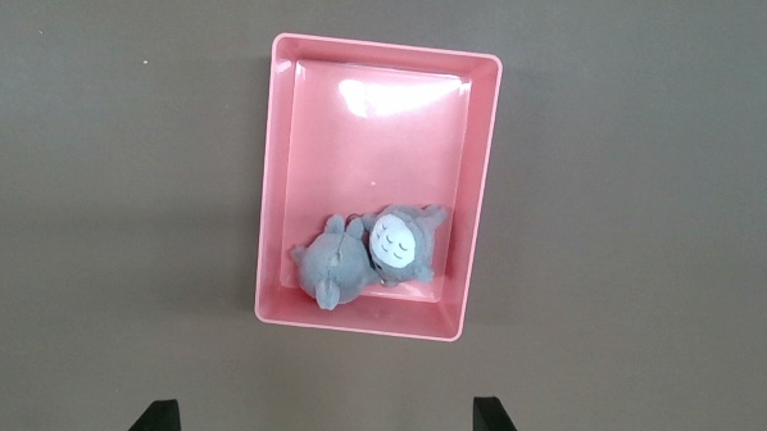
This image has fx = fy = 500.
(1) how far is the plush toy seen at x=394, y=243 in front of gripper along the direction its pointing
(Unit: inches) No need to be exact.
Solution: 17 in
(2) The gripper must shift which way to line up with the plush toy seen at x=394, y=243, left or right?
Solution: Right
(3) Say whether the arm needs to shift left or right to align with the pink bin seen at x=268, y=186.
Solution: Left
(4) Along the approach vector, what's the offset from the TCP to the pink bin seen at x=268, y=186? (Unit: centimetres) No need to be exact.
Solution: 41 cm
